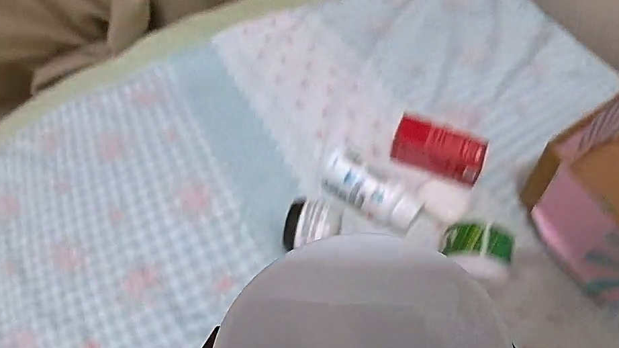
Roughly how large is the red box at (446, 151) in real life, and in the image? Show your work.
Real span ≈ 10.0 cm
Endpoints: (394, 134), (482, 163)
Apparent span = √((482 − 394)² + (163 − 134)²) = 93 px
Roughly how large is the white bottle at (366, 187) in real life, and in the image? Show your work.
Real span ≈ 10.6 cm
Endpoints: (326, 161), (415, 219)
Apparent span = √((415 − 326)² + (219 − 161)²) = 106 px
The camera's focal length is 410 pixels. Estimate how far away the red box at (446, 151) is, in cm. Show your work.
Distance = focal length × real span / apparent span = 410 × 10.0 / 93 = 44.1 cm
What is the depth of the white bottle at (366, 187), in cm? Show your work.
Distance = focal length × real span / apparent span = 410 × 10.6 / 106 = 41.0 cm
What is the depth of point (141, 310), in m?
0.355
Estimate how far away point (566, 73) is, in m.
0.568
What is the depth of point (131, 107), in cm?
48.3
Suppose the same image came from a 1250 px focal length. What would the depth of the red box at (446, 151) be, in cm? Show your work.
Distance = focal length × real span / apparent span = 1250 × 10.0 / 93 = 134.4 cm
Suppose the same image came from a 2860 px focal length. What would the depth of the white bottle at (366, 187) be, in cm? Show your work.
Distance = focal length × real span / apparent span = 2860 × 10.6 / 106 = 286.0 cm
